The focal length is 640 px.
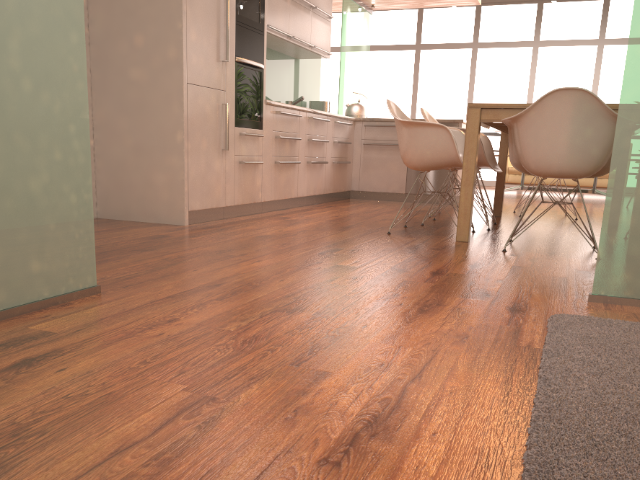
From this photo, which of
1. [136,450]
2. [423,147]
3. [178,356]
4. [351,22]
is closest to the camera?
[136,450]

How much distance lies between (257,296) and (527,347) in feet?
3.06

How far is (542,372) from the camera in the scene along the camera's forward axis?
58.4 inches

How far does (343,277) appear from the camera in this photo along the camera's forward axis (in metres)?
2.63

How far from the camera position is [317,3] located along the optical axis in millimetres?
6907

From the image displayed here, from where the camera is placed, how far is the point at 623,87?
2.26 metres

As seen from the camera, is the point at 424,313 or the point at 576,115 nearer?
the point at 424,313

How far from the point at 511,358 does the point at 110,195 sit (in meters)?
3.46

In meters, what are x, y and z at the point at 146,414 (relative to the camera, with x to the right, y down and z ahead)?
(-0.33, 0.33, 1.18)

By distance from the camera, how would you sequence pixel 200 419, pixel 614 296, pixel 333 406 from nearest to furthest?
pixel 200 419, pixel 333 406, pixel 614 296

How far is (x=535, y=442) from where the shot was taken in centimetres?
109

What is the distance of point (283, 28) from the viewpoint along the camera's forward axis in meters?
6.20

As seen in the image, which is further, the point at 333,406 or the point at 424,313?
the point at 424,313

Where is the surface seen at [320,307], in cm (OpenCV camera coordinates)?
(0, 22, 210)

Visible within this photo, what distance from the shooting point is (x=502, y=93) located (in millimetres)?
11662

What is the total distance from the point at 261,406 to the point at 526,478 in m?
0.52

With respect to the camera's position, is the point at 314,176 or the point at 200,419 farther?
the point at 314,176

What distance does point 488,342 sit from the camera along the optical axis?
1.76 meters

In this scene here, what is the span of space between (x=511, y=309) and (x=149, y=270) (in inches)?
56.6

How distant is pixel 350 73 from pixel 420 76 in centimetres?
319

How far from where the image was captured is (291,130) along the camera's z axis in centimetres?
575

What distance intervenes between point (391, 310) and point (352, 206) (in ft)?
14.1

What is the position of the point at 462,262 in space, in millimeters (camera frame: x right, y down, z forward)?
(700, 114, 3144)
